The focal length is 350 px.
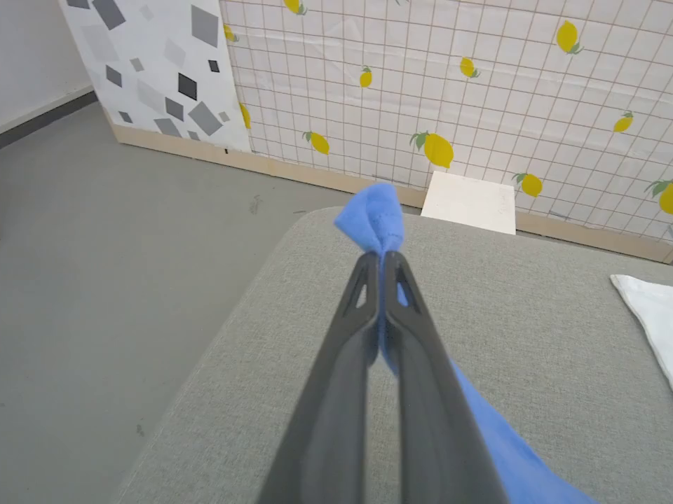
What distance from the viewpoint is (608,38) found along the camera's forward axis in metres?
0.597

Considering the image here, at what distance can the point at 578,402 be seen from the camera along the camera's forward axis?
0.932ft

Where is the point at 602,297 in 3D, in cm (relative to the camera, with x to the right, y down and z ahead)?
(29.9, 5.2, 36.0)

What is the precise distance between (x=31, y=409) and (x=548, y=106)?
1.219 metres

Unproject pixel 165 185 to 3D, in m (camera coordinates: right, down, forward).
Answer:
(-0.550, -0.218, 1.159)

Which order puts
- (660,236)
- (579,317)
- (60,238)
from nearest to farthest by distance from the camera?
(579,317) < (660,236) < (60,238)

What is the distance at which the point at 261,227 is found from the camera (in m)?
1.004

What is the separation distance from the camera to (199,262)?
0.923m

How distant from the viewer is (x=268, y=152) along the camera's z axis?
110.5cm

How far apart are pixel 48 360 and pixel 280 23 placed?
895 millimetres

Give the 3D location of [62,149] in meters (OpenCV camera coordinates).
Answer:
(-1.024, -0.385, 1.340)

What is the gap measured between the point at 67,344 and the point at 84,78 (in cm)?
132.1

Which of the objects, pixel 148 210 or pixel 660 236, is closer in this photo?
pixel 660 236

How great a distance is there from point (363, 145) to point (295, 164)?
24.7 cm

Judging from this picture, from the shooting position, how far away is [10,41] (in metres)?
1.242

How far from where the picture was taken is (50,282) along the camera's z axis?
2.928 feet

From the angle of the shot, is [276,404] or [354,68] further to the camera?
[354,68]

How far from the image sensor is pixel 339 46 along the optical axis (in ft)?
2.624

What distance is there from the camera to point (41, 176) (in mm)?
1222

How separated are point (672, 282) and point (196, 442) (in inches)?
21.11

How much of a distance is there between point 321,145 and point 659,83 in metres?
0.808

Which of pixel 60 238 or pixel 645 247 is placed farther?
pixel 60 238

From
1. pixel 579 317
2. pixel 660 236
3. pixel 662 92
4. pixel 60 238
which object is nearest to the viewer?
pixel 579 317
